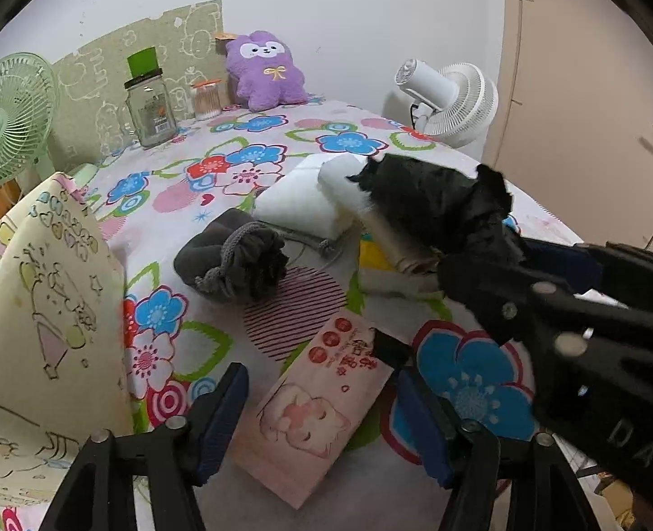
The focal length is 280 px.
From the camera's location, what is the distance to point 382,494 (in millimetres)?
82

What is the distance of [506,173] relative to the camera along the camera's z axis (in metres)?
1.00

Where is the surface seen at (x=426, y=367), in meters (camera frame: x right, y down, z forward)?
(0.049, 0.048, 0.122)

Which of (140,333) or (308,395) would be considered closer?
(308,395)

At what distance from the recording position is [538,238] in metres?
0.19

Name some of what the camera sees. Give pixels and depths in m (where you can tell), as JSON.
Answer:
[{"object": "cream cartoon-print fabric bin", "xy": [33, 324]}, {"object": "pink tissue pack", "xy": [317, 413], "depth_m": 0.102}, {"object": "grey drawstring pouch", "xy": [231, 264], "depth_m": 0.126}, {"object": "white folded cloth", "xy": [299, 201], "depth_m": 0.183}]

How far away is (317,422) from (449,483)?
0.06 metres

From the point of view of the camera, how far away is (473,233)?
0.318ft

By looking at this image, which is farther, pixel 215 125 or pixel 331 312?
pixel 215 125

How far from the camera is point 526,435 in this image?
3.50 inches

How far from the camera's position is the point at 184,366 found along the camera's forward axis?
4.89 inches

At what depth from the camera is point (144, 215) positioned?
0.745ft

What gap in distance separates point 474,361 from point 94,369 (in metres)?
0.18

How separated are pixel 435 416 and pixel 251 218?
140 mm

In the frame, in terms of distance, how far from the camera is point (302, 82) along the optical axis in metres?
0.47

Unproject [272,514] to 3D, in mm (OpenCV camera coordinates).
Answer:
(-21, 98, 76)

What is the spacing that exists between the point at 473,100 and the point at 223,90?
590mm

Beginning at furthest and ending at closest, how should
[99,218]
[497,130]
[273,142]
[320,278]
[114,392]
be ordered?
[497,130]
[273,142]
[99,218]
[320,278]
[114,392]
